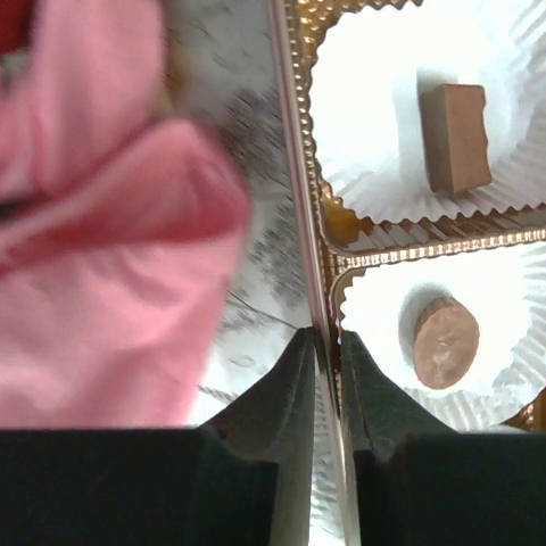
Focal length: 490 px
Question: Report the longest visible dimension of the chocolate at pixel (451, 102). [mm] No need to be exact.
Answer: About 33mm

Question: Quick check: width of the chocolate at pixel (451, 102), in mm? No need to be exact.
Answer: About 19mm

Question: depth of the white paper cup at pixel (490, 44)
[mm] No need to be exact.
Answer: About 154mm

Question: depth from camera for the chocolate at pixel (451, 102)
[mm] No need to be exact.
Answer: About 149mm

